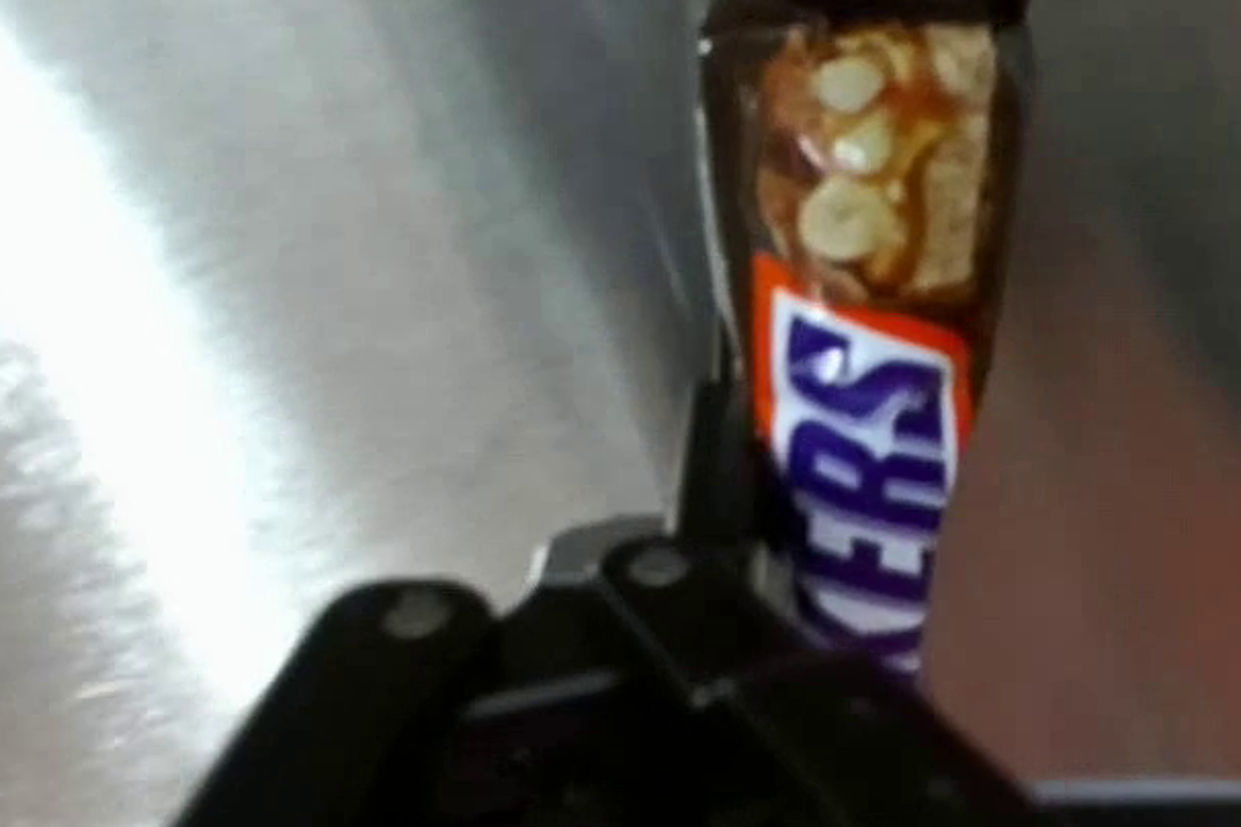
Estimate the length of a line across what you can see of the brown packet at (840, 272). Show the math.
Physical size ≈ 2.7 cm
Edges: (717, 272), (1000, 272)
Size in the image = 1000 − 717 = 283 px
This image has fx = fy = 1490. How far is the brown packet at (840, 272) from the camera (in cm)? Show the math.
Distance from the camera = focal length × physical size / size in the image = 1490 × 2.7 / 283 = 14.2 cm
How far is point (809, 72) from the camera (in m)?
0.14
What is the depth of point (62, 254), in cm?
15.6
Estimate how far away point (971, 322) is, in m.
0.14
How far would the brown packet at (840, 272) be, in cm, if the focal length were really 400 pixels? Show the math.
Distance from the camera = focal length × physical size / size in the image = 400 × 2.7 / 283 = 3.8 cm
